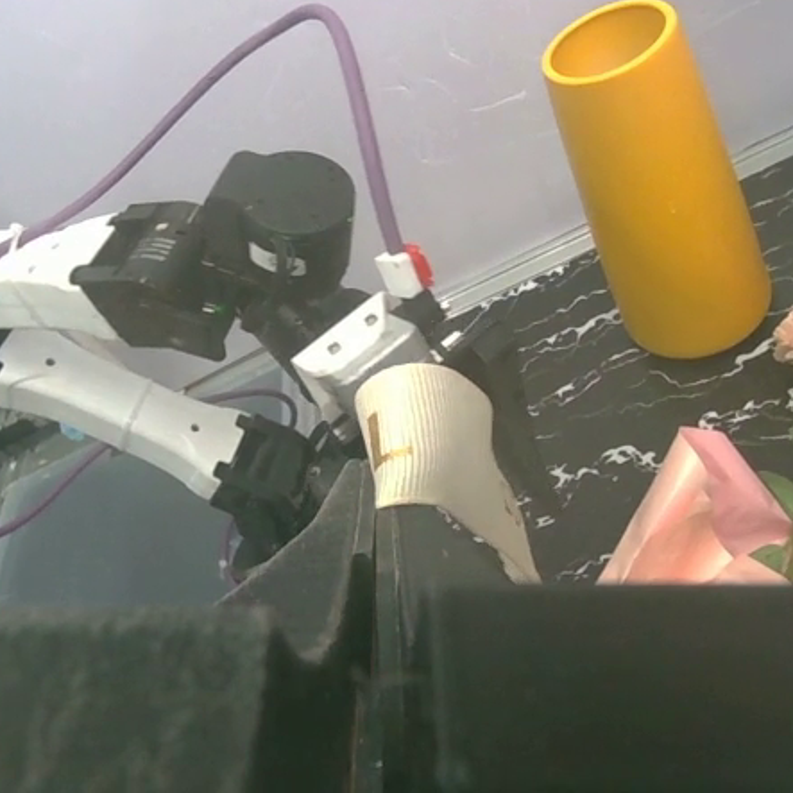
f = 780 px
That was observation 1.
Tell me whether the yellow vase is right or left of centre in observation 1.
right
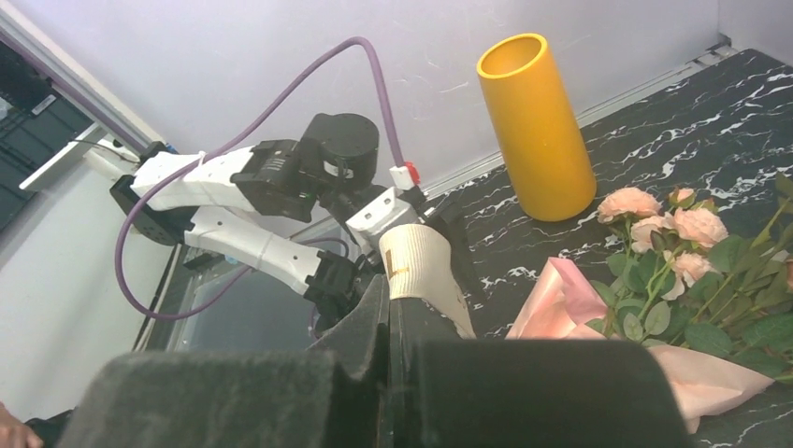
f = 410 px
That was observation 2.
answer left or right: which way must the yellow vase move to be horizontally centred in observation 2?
left
